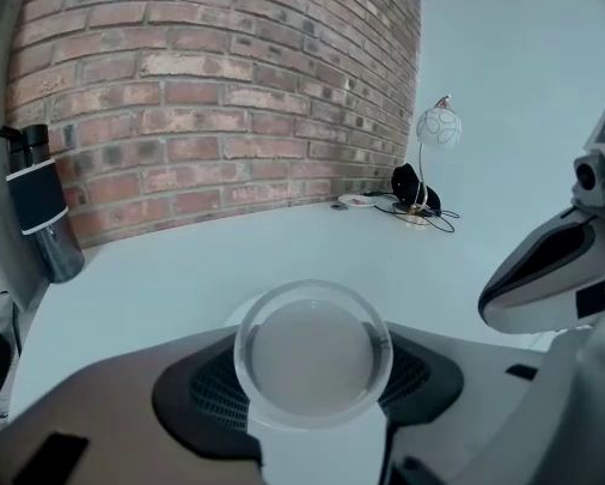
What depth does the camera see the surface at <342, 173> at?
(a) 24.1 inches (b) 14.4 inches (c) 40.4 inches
a
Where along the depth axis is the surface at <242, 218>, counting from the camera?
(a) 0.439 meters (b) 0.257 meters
a
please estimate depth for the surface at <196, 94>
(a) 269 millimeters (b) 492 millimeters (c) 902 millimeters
a
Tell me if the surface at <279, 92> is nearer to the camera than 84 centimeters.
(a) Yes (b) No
a
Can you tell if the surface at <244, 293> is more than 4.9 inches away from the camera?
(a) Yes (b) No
a
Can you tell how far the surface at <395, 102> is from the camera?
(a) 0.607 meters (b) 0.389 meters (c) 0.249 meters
a
